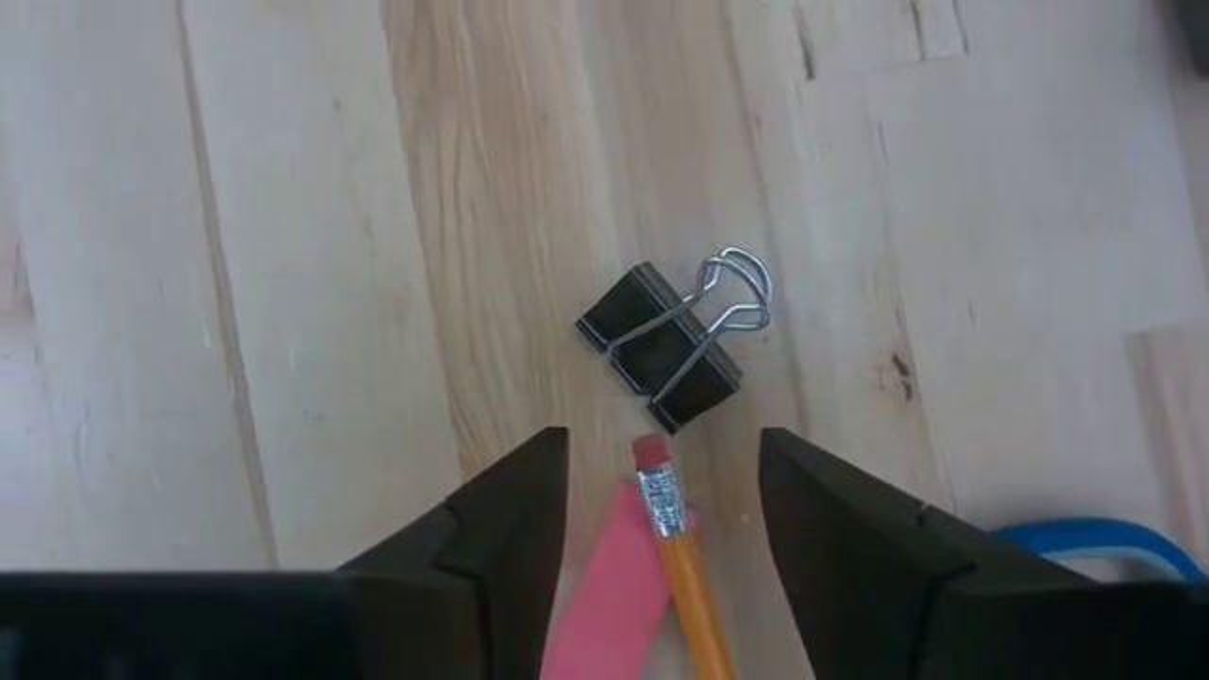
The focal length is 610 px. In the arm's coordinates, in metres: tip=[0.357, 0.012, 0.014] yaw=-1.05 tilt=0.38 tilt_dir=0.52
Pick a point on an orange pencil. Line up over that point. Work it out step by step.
Orange pencil: pixel (652, 461)
Where the gripper would land: (654, 430)
Gap right in the image ~ -0.001 m
Gap up in the image ~ -0.005 m
Image right, in the arm's axes = (cos(yaw), sin(yaw)) = (cos(-1.05), sin(-1.05)) = (0.498, -0.867)
Image up, in the arm's axes = (-sin(yaw), cos(yaw)) = (0.867, 0.498)
Move = gap right * image right + gap up * image up = -0.001 * (0.498, -0.867) + (-0.005) * (0.867, 0.498) = (-0.005, -0.002) m
Target = tip + move = (0.357, 0.012) + (-0.005, -0.002) = (0.352, 0.010) m
Distance to move = sqrt((-0.005)**2 + (-0.002)**2) = 0.005 m
Lined up to begin with (within 0.02 m)? 0.005 < 0.02, so yes
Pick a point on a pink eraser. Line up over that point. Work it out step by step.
Pink eraser: pixel (601, 635)
Where the gripper would land: (654, 430)
Gap right in the image ~ -0.012 m
Gap up in the image ~ -0.044 m
Image right, in the arm's axes = (cos(yaw), sin(yaw)) = (cos(-1.05), sin(-1.05)) = (0.498, -0.867)
Image up, in the arm's axes = (-sin(yaw), cos(yaw)) = (0.867, 0.498)
Move = gap right * image right + gap up * image up = -0.012 * (0.498, -0.867) + (-0.044) * (0.867, 0.498) = (-0.044, -0.012) m
Target = tip + move = (0.357, 0.012) + (-0.044, -0.012) = (0.313, 0.000) m
Distance to move = sqrt((-0.044)**2 + (-0.012)**2) = 0.046 m
Lined up to begin with (within 0.02 m)? 0.046 >= 0.02, so no
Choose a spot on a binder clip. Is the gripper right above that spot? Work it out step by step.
Binder clip: pixel (639, 327)
Where the gripper would land: (654, 430)
Gap right in the image ~ -0.005 m
Gap up in the image ~ 0.022 m
Image right, in the arm's axes = (cos(yaw), sin(yaw)) = (cos(-1.05), sin(-1.05)) = (0.498, -0.867)
Image up, in the arm's axes = (-sin(yaw), cos(yaw)) = (0.867, 0.498)
Move = gap right * image right + gap up * image up = -0.005 * (0.498, -0.867) + 0.022 * (0.867, 0.498) = (0.017, 0.015) m
Target = tip + move = (0.357, 0.012) + (0.017, 0.015) = (0.374, 0.027) m
Distance to move = sqrt(0.017**2 + 0.015**2) = 0.023 m
Lined up (within 0.02 m)? 0.023 >= 0.02, so no
